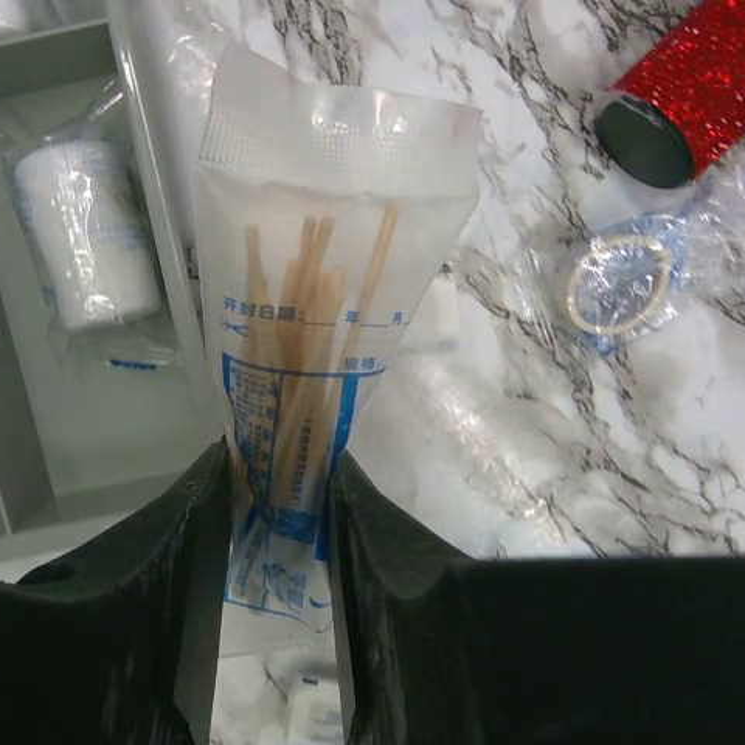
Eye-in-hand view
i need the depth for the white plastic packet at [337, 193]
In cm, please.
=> Looks like 10.8 centimetres.
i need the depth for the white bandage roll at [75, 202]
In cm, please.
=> Looks like 17.8 centimetres.
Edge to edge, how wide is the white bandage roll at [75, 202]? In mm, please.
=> I'd say 30 millimetres.
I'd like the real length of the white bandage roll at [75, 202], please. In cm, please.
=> Around 5.5 centimetres, longest side.
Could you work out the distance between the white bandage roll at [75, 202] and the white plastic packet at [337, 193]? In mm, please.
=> Best guess: 103 millimetres.
